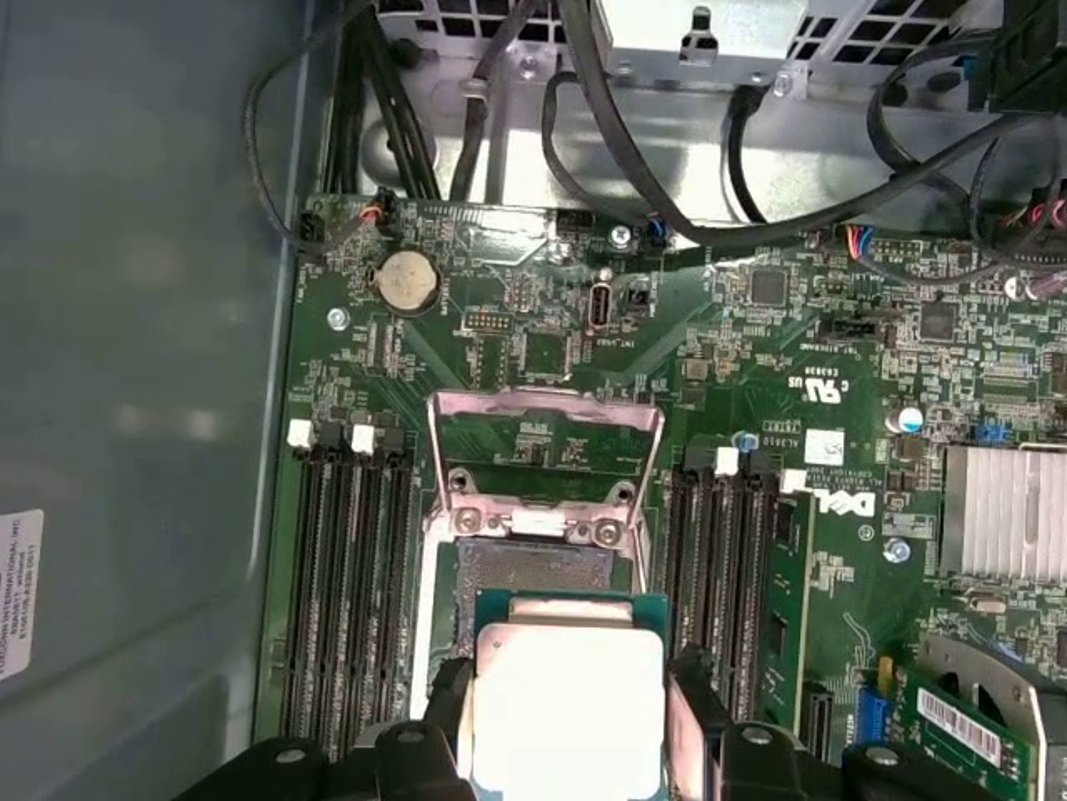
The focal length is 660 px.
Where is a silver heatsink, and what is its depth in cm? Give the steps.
Position in the image: (1006, 496)
Endpoints: (1003, 577), (1010, 451)
Span in pixels = sqrt((1010 - 1003)**2 + (577 - 451)**2) = 126 px
Real span ~ 4.1 cm
Distance = focal length * real span / span in pixels = 660 * 4.1 / 126 = 21.5 cm
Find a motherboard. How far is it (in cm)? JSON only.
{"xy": [802, 446], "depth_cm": 22.4}
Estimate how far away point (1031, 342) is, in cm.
22.4
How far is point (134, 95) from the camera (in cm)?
13.9
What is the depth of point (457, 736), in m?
0.114
